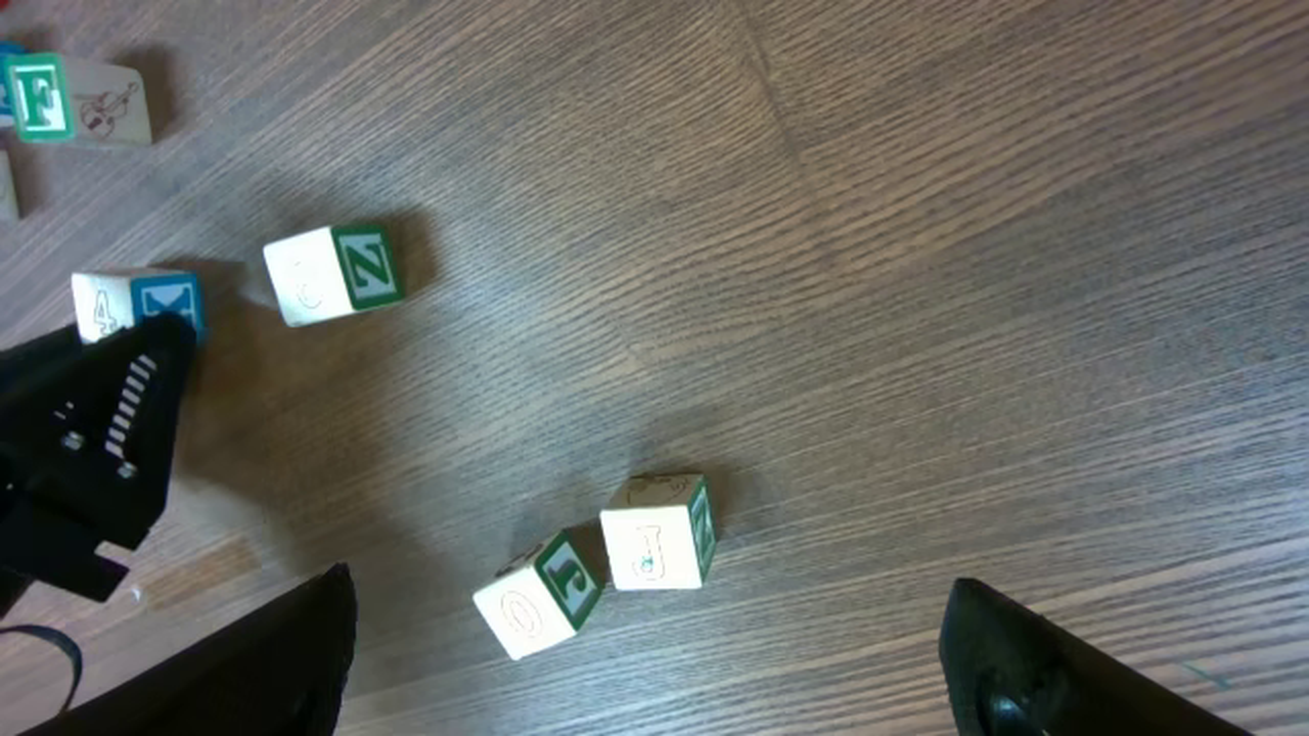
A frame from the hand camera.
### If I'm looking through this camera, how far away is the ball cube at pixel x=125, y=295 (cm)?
Its depth is about 25.0 cm.

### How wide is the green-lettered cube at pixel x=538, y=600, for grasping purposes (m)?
About 0.040 m, judging by the image.

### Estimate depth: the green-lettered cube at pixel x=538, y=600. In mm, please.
Estimated at 229 mm.

